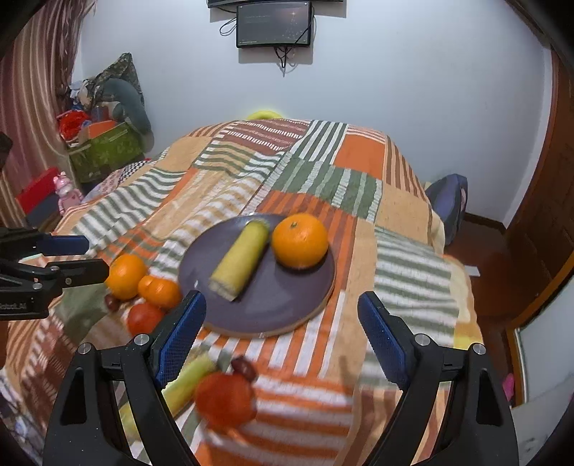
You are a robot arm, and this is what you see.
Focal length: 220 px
**Suppose another picture is butted against this photo's right edge. Is the red tomato at 144,316 nearer that shared border than the opposite edge?
A: yes B: no**
B

**If this photo were flipped top-to-bottom, on which side would the red tomato at 144,316 appear, left or right?
A: right B: left**
B

